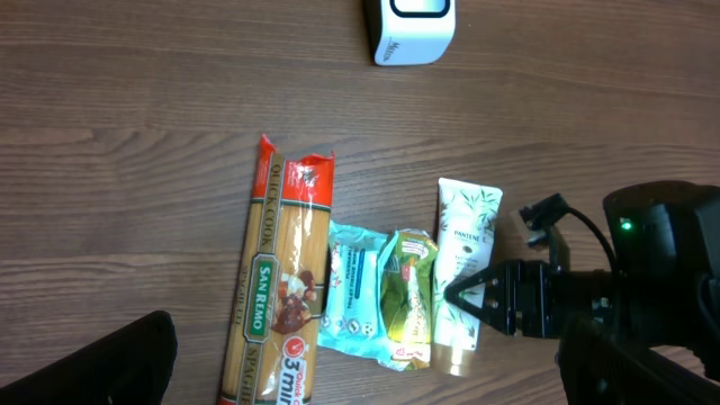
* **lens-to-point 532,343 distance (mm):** 440
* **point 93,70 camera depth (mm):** 364
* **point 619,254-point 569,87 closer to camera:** point 619,254
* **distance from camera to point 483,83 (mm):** 483
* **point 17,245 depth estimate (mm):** 324
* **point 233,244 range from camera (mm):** 371
